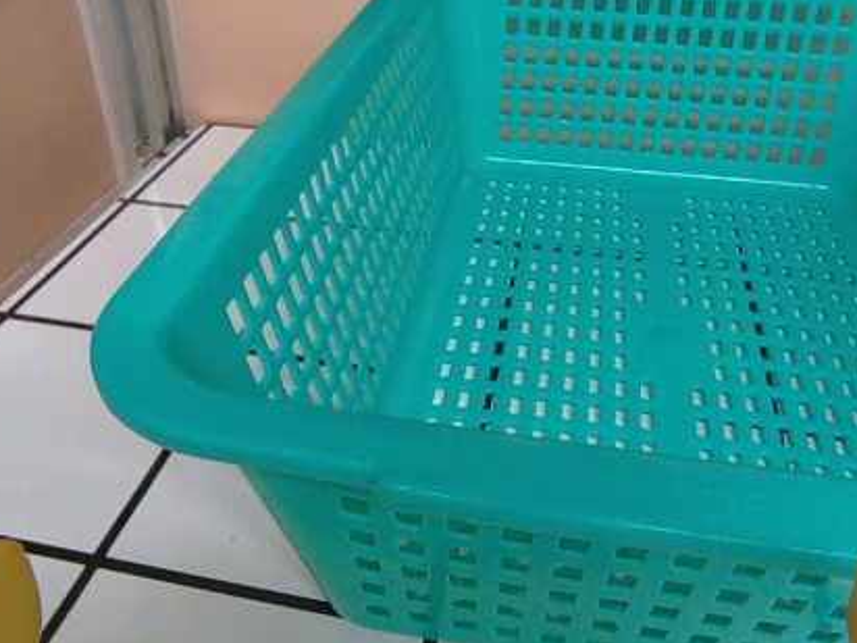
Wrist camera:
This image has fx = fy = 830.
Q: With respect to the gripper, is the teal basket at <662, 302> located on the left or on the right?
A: right
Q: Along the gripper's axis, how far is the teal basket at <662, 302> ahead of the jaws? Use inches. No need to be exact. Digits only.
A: 9
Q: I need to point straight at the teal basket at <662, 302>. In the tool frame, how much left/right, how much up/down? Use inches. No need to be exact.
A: right by 4 / down by 3
